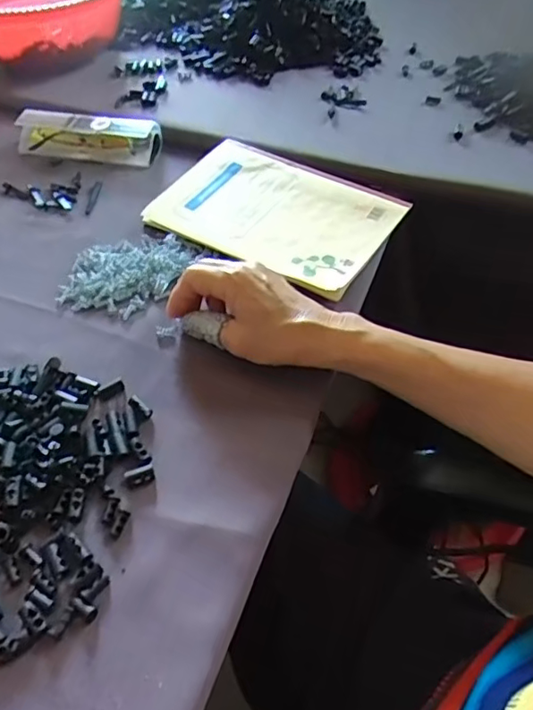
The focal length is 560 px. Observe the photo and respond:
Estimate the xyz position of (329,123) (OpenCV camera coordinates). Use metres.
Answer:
(0.071, -0.262, 0.627)

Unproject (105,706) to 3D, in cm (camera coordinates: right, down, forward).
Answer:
(-7.8, 17.0, 28.1)

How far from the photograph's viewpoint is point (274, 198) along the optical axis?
53.2cm

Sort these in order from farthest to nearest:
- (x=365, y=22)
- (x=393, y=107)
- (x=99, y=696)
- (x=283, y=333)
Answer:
1. (x=365, y=22)
2. (x=393, y=107)
3. (x=283, y=333)
4. (x=99, y=696)

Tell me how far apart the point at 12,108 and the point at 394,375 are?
0.603 meters

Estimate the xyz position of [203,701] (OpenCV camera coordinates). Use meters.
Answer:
(-0.031, 0.167, 0.281)

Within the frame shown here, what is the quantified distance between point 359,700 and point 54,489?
10.88 inches

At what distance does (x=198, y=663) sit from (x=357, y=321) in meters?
0.229

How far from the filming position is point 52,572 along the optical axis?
12.48 inches

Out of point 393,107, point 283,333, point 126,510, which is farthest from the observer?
point 393,107

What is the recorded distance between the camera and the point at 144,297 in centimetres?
46.1

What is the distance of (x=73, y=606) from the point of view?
305 millimetres

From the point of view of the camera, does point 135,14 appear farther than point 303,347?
Yes

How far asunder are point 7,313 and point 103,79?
43.5cm

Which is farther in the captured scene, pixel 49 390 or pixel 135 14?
pixel 135 14

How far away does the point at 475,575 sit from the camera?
66.2cm

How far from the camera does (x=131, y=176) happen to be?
0.592 m

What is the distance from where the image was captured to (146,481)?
1.158 feet

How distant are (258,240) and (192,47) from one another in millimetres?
410

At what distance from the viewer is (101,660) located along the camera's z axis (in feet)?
0.961

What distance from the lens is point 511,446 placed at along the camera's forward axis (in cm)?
36.6

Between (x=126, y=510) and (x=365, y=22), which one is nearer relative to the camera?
(x=126, y=510)

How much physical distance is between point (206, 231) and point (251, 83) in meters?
0.289
